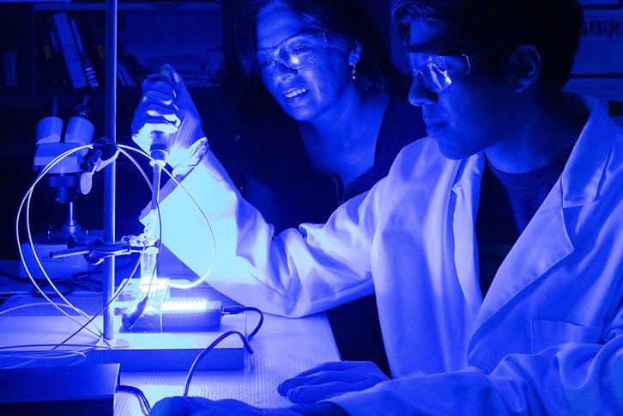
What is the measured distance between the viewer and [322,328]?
1.63m

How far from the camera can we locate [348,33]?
2.28 m

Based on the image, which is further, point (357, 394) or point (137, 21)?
point (137, 21)

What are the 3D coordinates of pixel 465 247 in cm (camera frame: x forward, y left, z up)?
(171, -32, -8)

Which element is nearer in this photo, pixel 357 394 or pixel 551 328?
pixel 357 394

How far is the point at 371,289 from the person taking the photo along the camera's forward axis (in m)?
1.97

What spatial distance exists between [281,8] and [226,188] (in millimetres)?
571

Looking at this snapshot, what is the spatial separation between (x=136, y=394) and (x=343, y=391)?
0.94ft

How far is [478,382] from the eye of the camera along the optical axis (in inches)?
40.7

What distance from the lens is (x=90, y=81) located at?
9.26ft

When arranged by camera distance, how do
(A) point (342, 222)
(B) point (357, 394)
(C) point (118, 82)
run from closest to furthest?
(B) point (357, 394) → (A) point (342, 222) → (C) point (118, 82)

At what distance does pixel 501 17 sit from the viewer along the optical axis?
1.68m

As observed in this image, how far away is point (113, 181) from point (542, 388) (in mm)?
789

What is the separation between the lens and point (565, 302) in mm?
1512

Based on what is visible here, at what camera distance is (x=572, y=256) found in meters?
1.52

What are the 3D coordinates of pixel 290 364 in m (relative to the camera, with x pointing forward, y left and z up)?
(1.32, 0.03, -0.25)

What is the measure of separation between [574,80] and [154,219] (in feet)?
6.03

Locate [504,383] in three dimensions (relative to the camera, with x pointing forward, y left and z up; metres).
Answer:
(1.05, -0.25, -0.22)

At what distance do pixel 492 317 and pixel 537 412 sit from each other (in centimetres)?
52

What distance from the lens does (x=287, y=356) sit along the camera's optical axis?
1384 mm

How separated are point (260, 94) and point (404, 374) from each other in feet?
3.17

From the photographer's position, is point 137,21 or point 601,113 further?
point 137,21

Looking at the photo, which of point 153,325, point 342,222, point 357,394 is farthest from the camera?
point 342,222
